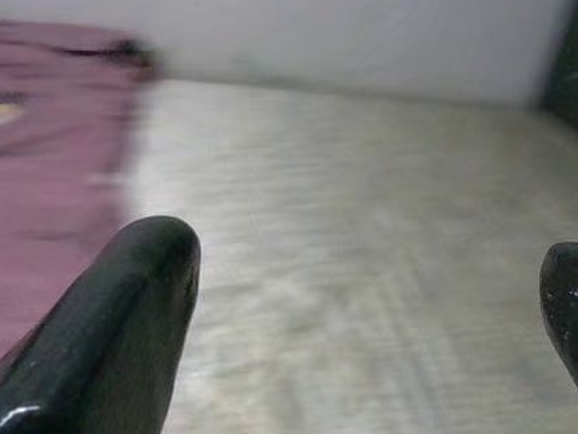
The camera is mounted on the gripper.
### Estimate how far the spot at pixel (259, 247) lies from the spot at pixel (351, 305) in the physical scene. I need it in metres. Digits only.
0.162

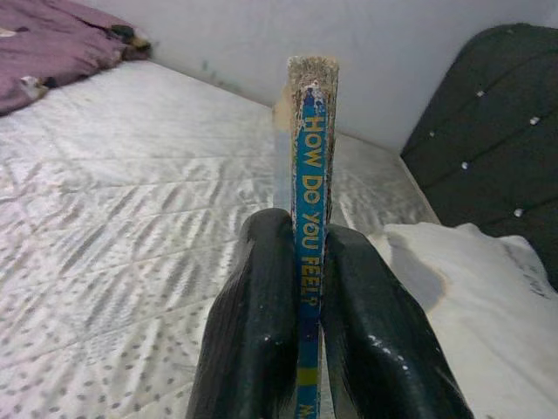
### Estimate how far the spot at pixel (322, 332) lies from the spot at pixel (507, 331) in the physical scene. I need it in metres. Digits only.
0.474

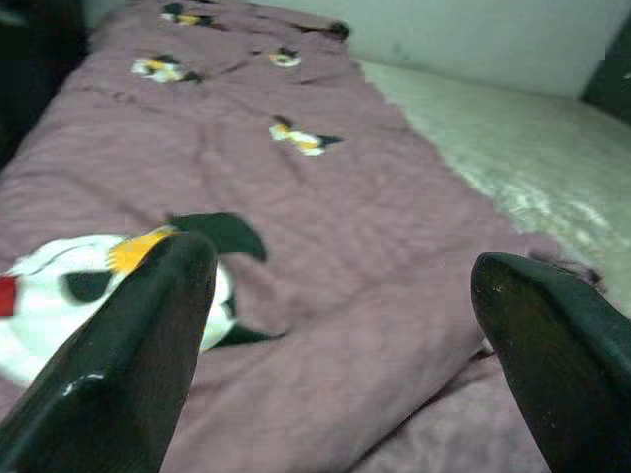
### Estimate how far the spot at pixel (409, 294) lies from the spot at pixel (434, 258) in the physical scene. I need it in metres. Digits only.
0.071

